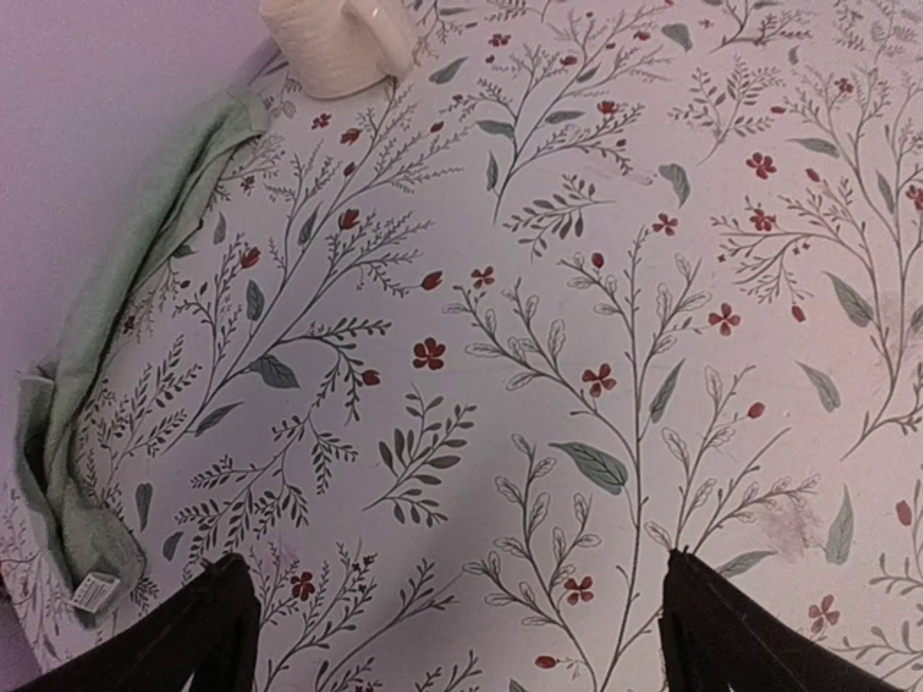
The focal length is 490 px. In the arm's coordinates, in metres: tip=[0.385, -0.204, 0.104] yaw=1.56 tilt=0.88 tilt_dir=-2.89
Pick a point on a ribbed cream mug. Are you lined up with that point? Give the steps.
Ribbed cream mug: at (332, 36)
Going straight down, the gripper lands at: (534, 561)
Gap right in the image ≈ -0.101 m
Gap up in the image ≈ 0.305 m
Image right, in the arm's axes = (cos(yaw), sin(yaw)) = (cos(1.56), sin(1.56)) = (0.011, 1.000)
Image up, in the arm's axes = (-sin(yaw), cos(yaw)) = (-1.000, 0.011)
Move = gap right · image right + gap up · image up = -0.101 · (0.011, 1.000) + 0.305 · (-1.000, 0.011) = (-0.306, -0.098) m
New position = tip + move = (0.385, -0.204) + (-0.306, -0.098) = (0.079, -0.302) m
Length of the move = √((-0.306)² + (-0.098)²) = 0.321 m
Lined up (within 0.02 m)? 0.321 ≥ 0.02, so no
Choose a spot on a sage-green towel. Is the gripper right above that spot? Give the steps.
Sage-green towel: at (101, 332)
Going straight down, the gripper lands at: (534, 561)
Gap right in the image ≈ -0.299 m
Gap up in the image ≈ 0.132 m
Image right, in the arm's axes = (cos(yaw), sin(yaw)) = (cos(1.56), sin(1.56)) = (0.011, 1.000)
Image up, in the arm's axes = (-sin(yaw), cos(yaw)) = (-1.000, 0.011)
Move = gap right · image right + gap up · image up = -0.299 · (0.011, 1.000) + 0.132 · (-1.000, 0.011) = (-0.135, -0.298) m
New position = tip + move = (0.385, -0.204) + (-0.135, -0.298) = (0.250, -0.502) m
Length of the move = √((-0.135)² + (-0.298)²) = 0.327 m
Lined up (within 0.02 m)? 0.327 ≥ 0.02, so no
